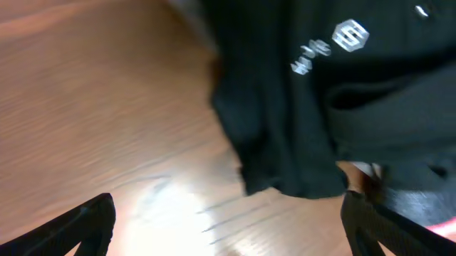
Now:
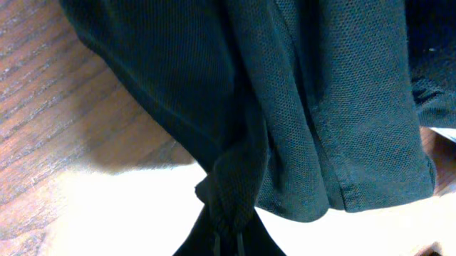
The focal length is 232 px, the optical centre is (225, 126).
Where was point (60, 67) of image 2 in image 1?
[197, 112]
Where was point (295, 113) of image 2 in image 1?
[283, 141]
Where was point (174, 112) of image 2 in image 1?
[235, 135]
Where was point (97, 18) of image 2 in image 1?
[216, 98]
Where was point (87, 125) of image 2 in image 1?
[199, 135]
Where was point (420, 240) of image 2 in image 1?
hidden
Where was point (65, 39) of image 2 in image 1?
[202, 103]
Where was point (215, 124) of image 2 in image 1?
[251, 142]
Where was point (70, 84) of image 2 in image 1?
[198, 118]
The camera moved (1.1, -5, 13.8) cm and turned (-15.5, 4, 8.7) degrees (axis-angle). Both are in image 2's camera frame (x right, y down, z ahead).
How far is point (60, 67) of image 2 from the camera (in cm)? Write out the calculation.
Same point in image 1: (197, 112)
Lens distortion: small
With the camera's turn undone = (197, 112) rotated by (15.5, -4, -8.7) degrees = (172, 52)
Shift in x = 172 − 60 = 112 px
Pixels from centre = 172 − 225 = -53 px
Depth = (focal length × move right − pixels from centre × move ahead) ÷ shift = (232 × 1.1 − (-53) × 13.8) ÷ 112 = (255.2 − (-731.4)) ÷ 112 = 986.6 ÷ 112 = 8.8 cm
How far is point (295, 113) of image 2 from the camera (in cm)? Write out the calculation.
Same point in image 1: (283, 141)
Lens distortion: small
With the camera's turn undone = (283, 141) rotated by (15.5, -4, -8.7) degrees = (264, 70)
Shift in y = 70 − 113 = -43 px
Pixels from centre = 70 − 126 = -56 px
Depth = (focal length × move down − pixels from centre × move ahead) ÷ shift = (232 × (-5) − (-56) × 13.8) ÷ (-43) = (-1160 − (-772.8)) ÷ (-43) = -387.2 ÷ (-43) = 9.0 cm
